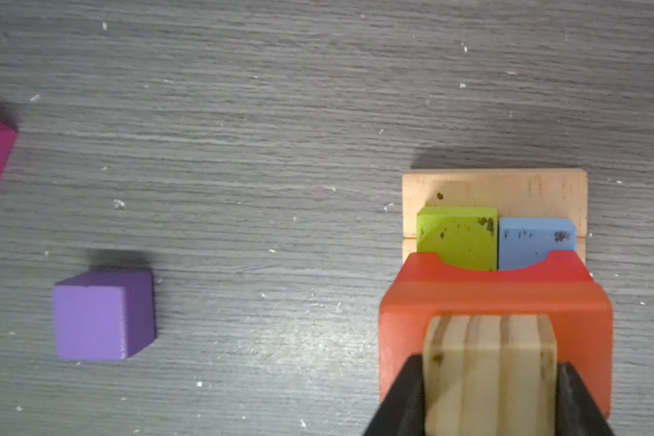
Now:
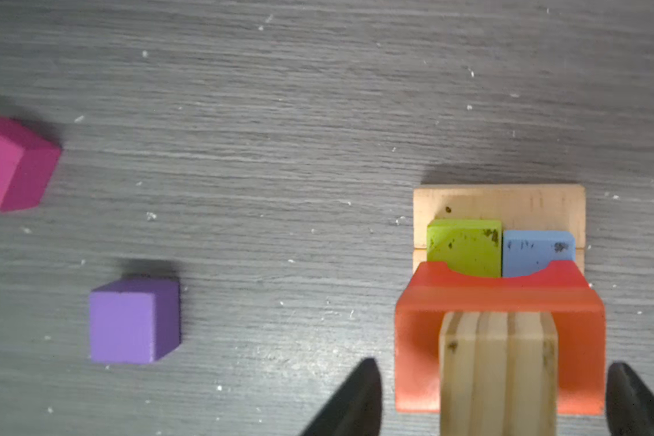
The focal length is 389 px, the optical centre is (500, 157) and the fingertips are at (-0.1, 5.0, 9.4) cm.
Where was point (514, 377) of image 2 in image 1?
[508, 391]
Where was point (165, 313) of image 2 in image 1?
[137, 307]
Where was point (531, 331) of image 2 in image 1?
[527, 339]
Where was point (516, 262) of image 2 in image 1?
[513, 252]
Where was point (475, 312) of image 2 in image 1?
[464, 317]
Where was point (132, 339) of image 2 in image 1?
[101, 335]
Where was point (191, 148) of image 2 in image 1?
[160, 130]
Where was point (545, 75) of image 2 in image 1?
[545, 51]
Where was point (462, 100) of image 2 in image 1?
[454, 77]
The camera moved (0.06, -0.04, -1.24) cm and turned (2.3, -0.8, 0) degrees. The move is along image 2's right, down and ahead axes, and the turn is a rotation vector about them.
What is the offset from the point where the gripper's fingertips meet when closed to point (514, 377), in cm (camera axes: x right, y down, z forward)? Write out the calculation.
In image 1: (508, 391)
Lens distortion: small
Corrected for the turn = (508, 391) rotated by (-2.3, 0.8, 0) degrees = (514, 413)
Shift in y = 413 - 377 = 36 px
Pixels from centre = 413 - 157 = 256 px
Depth = (focal length * move down - pixels from centre * move ahead) / shift = (389 * (-0.04) - 256 * (-1.24)) / 36 = (-15.56 - (-317.44)) / 36 = 301.88 / 36 = 8.4 cm
Right of the camera ≈ 0.3 cm
Down from the camera ≈ 4.4 cm
Offset = (right, down, depth) - fingertips = (0.3, 4.4, 8.4) - (-0.1, 5.0, 9.4) = (0.4, -0.6, -1.0) cm
If I closed now, would that point be between the fingertips? maybe
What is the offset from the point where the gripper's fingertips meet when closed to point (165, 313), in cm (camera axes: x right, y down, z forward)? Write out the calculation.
In image 1: (137, 307)
Lens distortion: small
Corrected for the turn = (137, 307) rotated by (-2.3, 0.8, 0) degrees = (141, 323)
Shift in x = 141 - 165 = -24 px
Pixels from centre = 141 - 500 = -359 px
Depth = (focal length * move right - pixels from centre * move ahead) / shift = (389 * 0.06 - (-359) * (-1.24)) / (-24) = (23.34 - 445.16) / (-24) = -421.82 / (-24) = 17.6 cm
Right of the camera ≈ -15.2 cm
Down from the camera ≈ 6.6 cm
Offset = (right, down, depth) - fingertips = (-15.2, 6.6, 17.6) - (-0.1, 5.0, 9.4) = (-15.1, 1.6, 8.2) cm
If I closed now, would that point be between the fingertips? no
